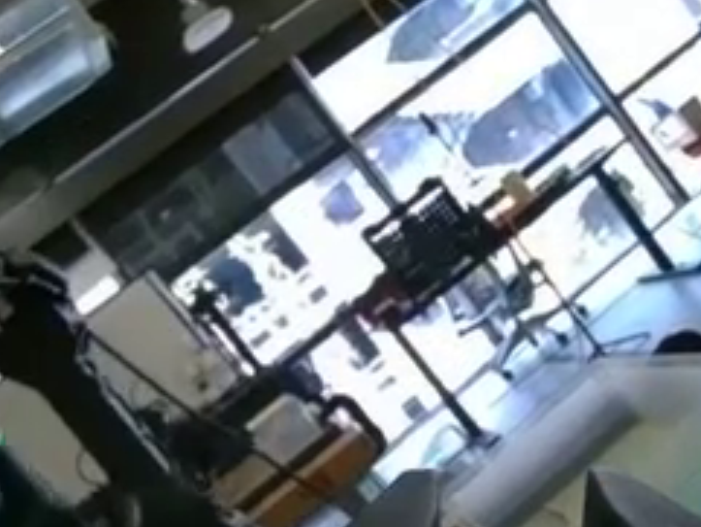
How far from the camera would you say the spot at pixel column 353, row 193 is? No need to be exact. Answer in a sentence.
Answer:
The depth is 16 ft.
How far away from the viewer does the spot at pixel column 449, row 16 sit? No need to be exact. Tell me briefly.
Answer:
Roughly 16 ft from the viewpoint.
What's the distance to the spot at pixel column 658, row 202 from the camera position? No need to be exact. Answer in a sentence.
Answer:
I'd say 15 ft.
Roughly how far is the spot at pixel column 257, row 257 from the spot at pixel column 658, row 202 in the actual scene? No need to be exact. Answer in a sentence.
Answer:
I'd say 7 ft.
